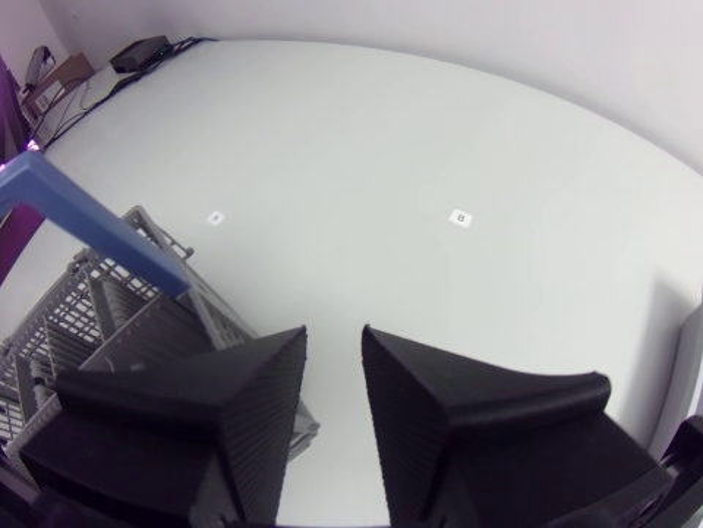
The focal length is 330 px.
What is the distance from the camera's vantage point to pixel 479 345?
0.22m

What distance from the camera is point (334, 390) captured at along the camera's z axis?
21.8cm

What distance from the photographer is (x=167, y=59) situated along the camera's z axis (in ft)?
2.12

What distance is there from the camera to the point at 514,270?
0.788 feet

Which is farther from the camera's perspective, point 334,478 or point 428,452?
point 334,478

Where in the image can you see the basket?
(103, 323)

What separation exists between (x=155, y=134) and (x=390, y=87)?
1.208 feet

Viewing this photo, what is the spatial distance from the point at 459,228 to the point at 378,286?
0.279 ft

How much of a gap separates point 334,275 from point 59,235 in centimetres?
44.9

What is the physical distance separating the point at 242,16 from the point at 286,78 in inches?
11.67

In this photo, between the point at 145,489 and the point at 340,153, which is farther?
the point at 340,153

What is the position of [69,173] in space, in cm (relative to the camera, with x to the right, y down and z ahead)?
(-54.5, -16.8, 45.6)

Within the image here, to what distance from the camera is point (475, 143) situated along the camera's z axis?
0.31 meters

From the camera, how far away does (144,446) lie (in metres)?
0.04

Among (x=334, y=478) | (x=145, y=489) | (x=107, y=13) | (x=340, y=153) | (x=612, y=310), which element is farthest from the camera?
(x=107, y=13)

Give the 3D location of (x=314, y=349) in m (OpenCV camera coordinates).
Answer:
(-0.027, 0.062, 0.235)

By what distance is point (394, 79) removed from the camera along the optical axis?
39.4cm

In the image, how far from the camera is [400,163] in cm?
31.3
